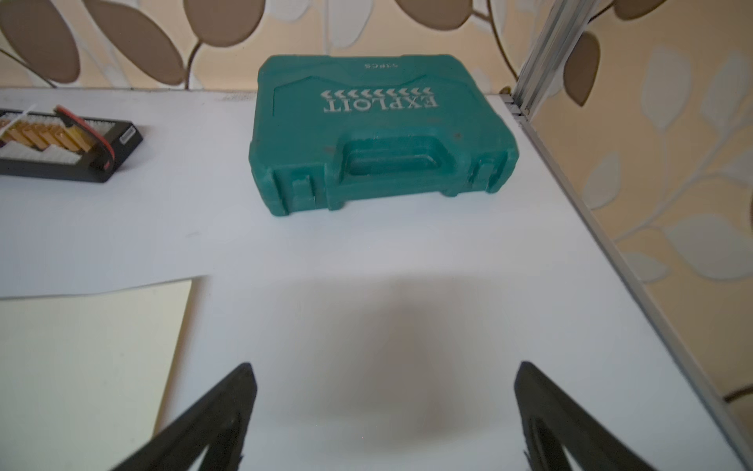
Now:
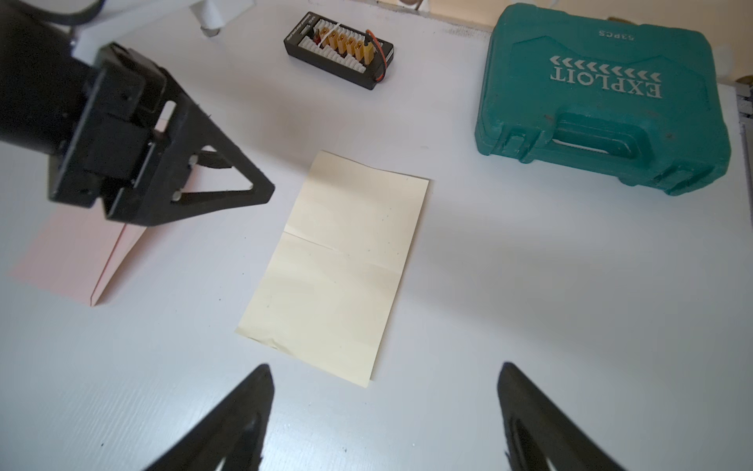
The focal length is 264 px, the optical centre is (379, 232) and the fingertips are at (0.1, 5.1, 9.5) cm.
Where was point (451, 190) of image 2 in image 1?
[238, 275]
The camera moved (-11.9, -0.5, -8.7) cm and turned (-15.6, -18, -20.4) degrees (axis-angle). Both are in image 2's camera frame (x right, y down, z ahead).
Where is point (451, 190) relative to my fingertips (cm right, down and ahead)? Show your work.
Match in image 1: (238, 275)
Lens distortion: small
Without the rotation = (238, 275) rotated by (15.6, 18, 20.4) degrees = (336, 170)
Disparity in x = 336 - 451 = -115 px
Pixels from centre = 336 - 379 = -43 px
Depth = (focal length * move right - pixels from centre * move ahead) / disparity = (264 * (-11.9) - (-43) * (-8.7)) / (-115) = (-3141.6 - 374.1) / (-115) = -3515.7 / (-115) = 30.6 cm
Right of the camera ~ 8.3 cm
Down from the camera ~ -4.5 cm
From the fingertips = (right, down, depth) - fingertips = (8.3, -4.5, 30.6) - (0.1, 5.1, 9.5) = (8.2, -9.6, 21.1) cm
Between the fingers? no
